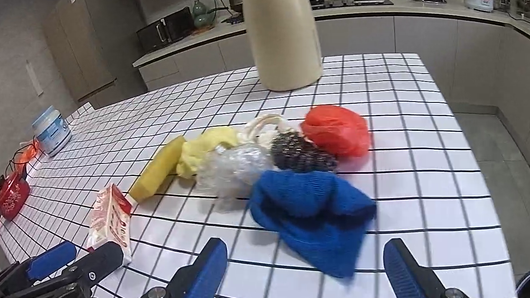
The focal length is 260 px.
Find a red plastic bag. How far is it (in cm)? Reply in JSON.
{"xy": [337, 130], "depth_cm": 23.4}
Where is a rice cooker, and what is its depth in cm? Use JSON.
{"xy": [479, 0], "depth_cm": 109.7}
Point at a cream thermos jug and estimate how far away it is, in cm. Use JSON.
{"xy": [281, 31], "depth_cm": 37.9}
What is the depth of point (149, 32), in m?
1.67
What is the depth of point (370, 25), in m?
1.36
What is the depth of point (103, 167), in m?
0.42
